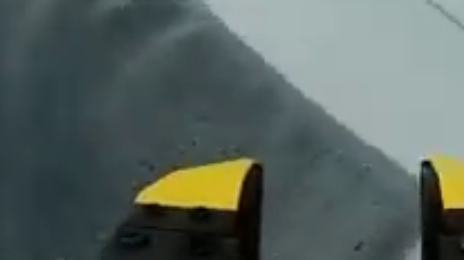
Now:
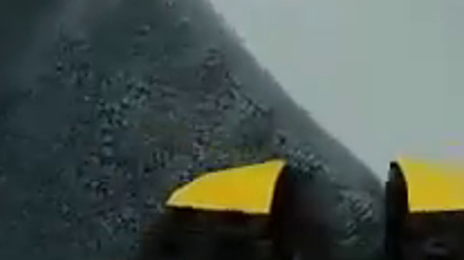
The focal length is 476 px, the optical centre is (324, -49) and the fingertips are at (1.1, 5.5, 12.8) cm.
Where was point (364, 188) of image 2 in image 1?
[400, 188]
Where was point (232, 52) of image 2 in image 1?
[279, 87]
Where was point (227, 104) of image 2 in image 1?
[278, 128]
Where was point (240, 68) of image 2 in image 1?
[288, 99]
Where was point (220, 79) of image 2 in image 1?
[272, 110]
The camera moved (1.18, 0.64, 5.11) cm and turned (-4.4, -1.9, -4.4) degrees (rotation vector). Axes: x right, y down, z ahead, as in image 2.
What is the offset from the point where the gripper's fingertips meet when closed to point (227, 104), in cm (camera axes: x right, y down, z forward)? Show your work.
In image 1: (278, 128)
Lens distortion: noticeable, but triangulation still works here
With the camera's turn undone = (278, 128) rotated by (4.4, 1.9, 4.4) degrees = (283, 84)
Disparity in x = 283 − 227 = 56 px
Pixels from centre = 283 − 324 = -41 px
Depth = (focal length × move right − pixels from centre × move ahead) ÷ disparity = (476 × 1.18 − (-41) × 5.11) ÷ 56 = (561.68 − (-209.51)) ÷ 56 = 771.19 ÷ 56 = 13.8 cm
Right of the camera ≈ -3.0 cm
Down from the camera ≈ 4.7 cm
Offset = (right, down, depth) − fingertips = (-3.0, 4.7, 13.8) − (1.1, 5.5, 12.8) = (-4.1, -0.8, 1.0) cm
Is that point where the fingertips would close? maybe
